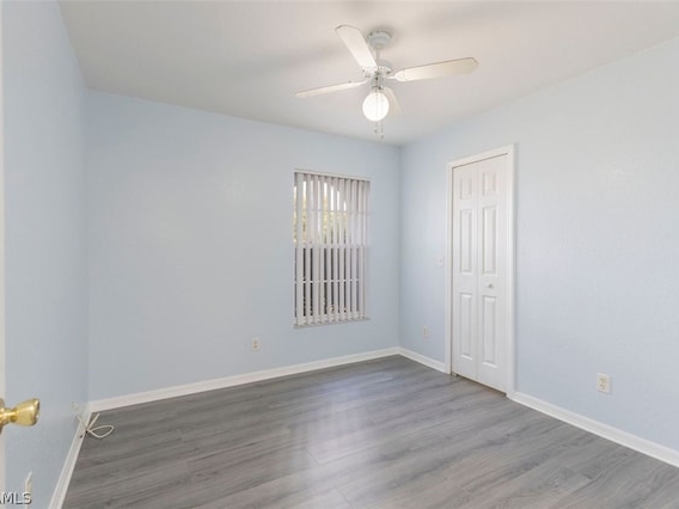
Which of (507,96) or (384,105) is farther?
(507,96)

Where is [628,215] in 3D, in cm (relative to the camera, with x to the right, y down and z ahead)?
(197, -27, 243)

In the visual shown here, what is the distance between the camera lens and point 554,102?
283 cm

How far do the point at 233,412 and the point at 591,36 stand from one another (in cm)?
361

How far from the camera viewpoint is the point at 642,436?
2355mm

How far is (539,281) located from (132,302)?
11.3ft

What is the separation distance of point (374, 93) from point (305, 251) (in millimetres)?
2007

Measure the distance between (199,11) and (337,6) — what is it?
0.77 meters

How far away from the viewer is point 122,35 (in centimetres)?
207

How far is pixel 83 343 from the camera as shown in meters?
2.54

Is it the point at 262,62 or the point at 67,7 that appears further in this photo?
the point at 262,62

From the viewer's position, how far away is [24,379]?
126 centimetres

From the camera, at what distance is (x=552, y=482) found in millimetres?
2022

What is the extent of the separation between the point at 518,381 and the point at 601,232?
142 centimetres

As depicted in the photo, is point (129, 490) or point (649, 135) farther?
point (649, 135)

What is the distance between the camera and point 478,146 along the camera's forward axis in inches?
134

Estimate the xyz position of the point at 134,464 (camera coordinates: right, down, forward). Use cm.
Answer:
(-127, 130, 210)

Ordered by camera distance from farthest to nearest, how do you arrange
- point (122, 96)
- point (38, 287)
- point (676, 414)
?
point (122, 96), point (676, 414), point (38, 287)

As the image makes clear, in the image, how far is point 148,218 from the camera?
9.74 feet

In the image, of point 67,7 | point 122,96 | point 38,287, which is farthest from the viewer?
point 122,96

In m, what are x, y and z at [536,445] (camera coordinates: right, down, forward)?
(1.34, 1.30, 2.40)

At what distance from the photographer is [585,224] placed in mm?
2656

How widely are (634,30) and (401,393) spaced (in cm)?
308
